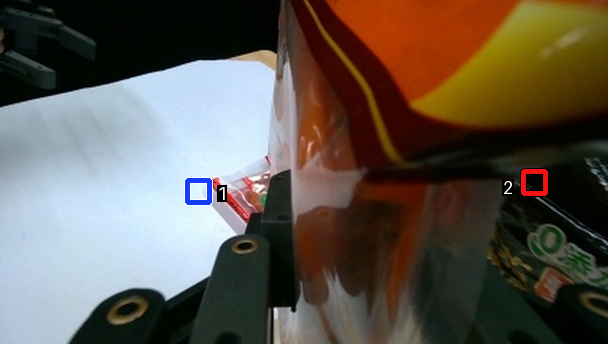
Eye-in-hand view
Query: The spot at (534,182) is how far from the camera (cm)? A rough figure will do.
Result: 15 cm
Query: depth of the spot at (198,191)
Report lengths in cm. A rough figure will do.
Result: 39 cm
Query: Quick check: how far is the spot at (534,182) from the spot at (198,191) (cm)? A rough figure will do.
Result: 35 cm
